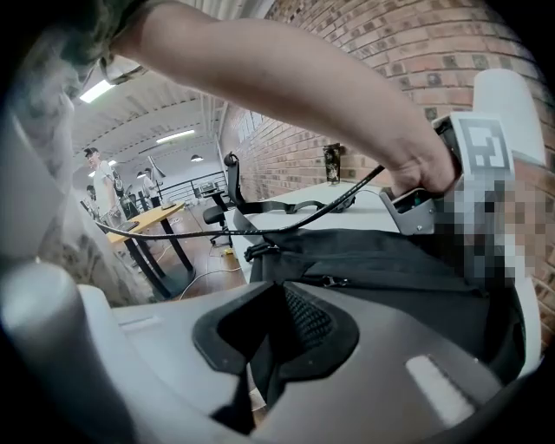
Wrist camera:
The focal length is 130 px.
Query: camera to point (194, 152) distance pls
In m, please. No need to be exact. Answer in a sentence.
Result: The z-distance from the camera to point (194, 152) is 3.69 metres.
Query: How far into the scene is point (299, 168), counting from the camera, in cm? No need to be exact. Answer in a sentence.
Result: From the lens, point (299, 168) is about 97 centimetres away.
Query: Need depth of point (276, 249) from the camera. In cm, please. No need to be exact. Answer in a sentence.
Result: Point (276, 249) lies at roughly 18 centimetres from the camera.
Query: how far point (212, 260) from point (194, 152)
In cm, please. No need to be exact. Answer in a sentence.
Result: In the real scene, point (212, 260) and point (194, 152) are separated by 413 centimetres, point to point.
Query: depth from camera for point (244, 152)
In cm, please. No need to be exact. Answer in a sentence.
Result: Relative to the camera, point (244, 152) sits at a depth of 220 centimetres.
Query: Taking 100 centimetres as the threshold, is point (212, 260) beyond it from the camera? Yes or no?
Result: Yes
